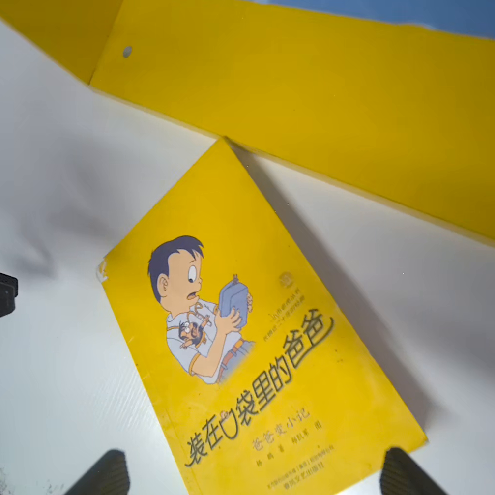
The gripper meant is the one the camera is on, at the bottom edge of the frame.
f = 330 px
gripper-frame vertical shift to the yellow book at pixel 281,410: Down by 6.4cm.
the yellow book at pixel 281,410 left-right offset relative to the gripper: Right by 1.8cm.
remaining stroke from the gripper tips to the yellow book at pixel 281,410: 8.1cm.
